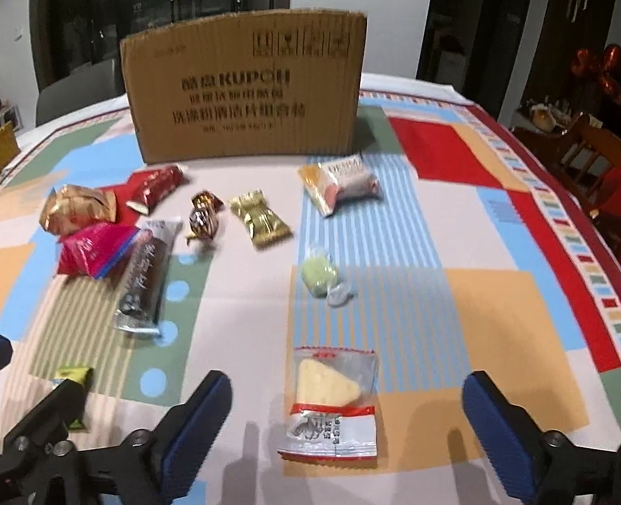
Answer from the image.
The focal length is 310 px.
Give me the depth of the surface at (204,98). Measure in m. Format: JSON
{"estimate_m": 0.257}
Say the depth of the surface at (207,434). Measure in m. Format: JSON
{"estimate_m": 0.083}
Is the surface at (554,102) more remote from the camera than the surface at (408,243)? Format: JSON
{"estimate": true}
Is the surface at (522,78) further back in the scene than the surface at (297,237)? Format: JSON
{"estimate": true}
